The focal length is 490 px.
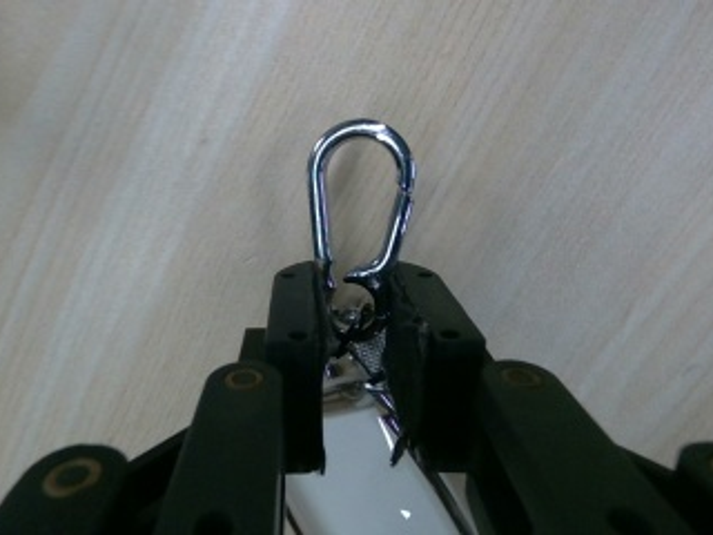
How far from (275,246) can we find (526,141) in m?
0.066

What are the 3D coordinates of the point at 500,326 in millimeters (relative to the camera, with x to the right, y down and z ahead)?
(37, 15, 128)

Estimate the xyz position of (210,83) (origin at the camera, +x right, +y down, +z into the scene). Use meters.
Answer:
(-0.035, -0.044, 0.113)

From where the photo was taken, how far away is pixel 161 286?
0.123 meters

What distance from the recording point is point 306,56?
0.371ft

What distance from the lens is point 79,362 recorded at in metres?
0.126

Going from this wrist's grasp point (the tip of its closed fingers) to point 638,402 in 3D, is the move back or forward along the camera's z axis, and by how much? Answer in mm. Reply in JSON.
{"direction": "forward", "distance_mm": 20}

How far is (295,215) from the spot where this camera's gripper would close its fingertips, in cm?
2.6

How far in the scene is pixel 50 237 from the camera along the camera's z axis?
0.391 feet

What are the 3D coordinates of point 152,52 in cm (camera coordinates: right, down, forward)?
(-4.9, -5.1, 11.1)

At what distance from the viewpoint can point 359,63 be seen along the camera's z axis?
11.4cm

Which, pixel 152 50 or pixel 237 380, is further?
pixel 152 50

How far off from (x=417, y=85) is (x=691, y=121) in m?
0.065

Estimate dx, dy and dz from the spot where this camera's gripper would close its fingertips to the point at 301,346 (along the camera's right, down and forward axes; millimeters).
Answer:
(-8, 4, -44)

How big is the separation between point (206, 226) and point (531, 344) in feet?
0.293

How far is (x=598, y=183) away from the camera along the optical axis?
122mm

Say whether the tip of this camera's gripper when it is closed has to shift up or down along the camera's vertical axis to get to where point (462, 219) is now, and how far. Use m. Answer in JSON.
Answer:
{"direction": "up", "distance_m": 0.019}

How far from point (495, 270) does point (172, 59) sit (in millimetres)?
95

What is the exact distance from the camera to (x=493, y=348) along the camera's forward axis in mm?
130

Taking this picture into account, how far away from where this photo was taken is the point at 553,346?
0.427ft

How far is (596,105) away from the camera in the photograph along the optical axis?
11.8 centimetres

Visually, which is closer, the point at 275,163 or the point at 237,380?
the point at 237,380

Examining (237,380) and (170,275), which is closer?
(237,380)

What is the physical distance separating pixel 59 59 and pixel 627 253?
14.7cm

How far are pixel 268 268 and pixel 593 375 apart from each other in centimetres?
9.0
